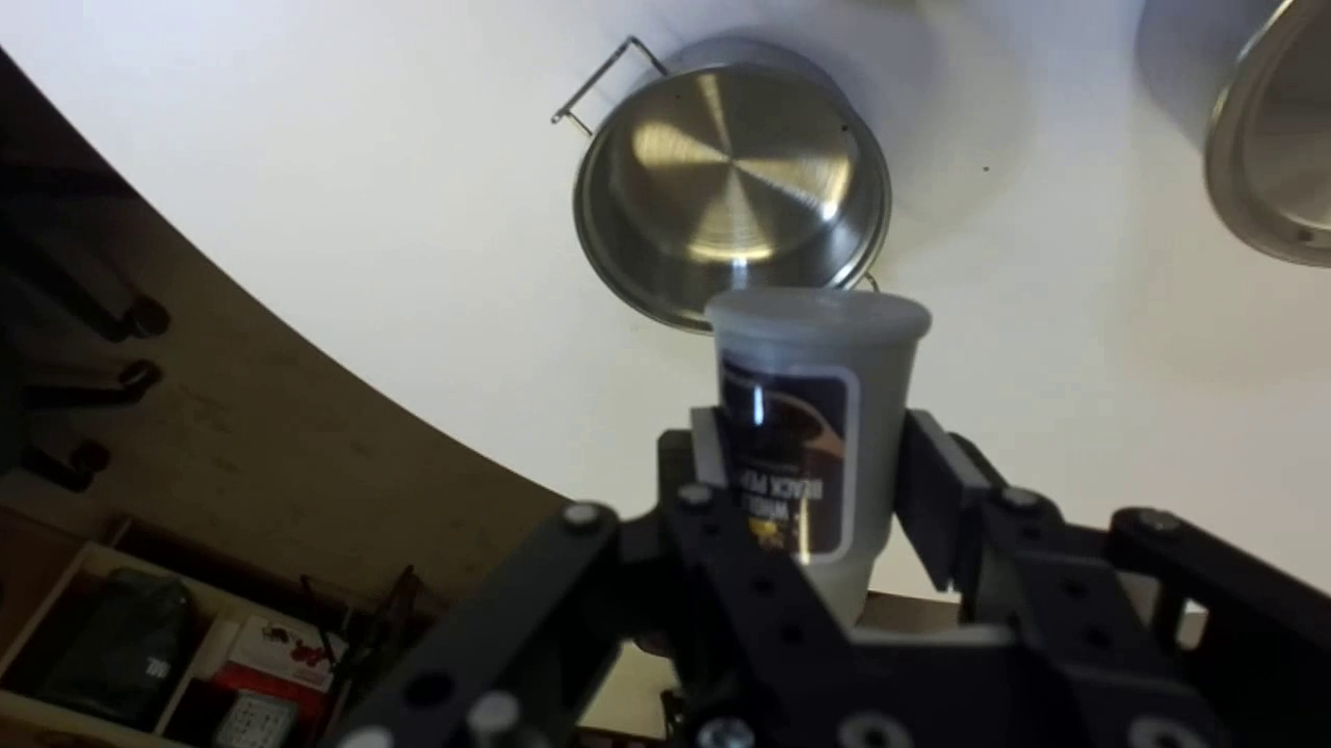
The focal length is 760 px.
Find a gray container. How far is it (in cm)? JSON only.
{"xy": [811, 447], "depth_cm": 15.0}
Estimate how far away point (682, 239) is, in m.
0.274
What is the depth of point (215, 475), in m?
1.593
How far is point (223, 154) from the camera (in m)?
0.283
